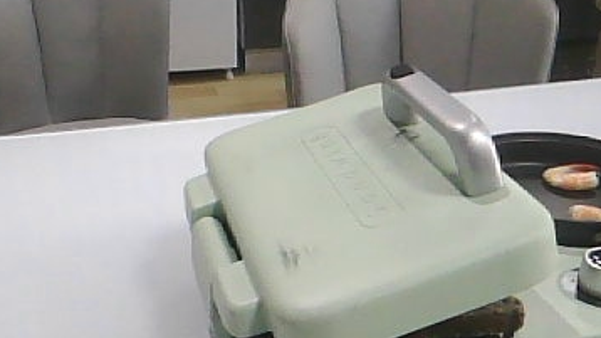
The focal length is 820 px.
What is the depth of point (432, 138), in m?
0.54
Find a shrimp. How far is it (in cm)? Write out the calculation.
Pixel: (564, 177)
Edges: (543, 177), (598, 177)
Apparent span = 598 − 543 = 55 px
Physical span ≈ 4.2 cm
Distance from the camera = focal length × physical span / apparent span = 820 × 4.2 / 55 = 62.6 cm
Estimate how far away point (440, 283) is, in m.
0.43
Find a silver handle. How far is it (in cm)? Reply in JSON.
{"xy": [412, 93], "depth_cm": 52.5}
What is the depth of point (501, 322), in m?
0.47
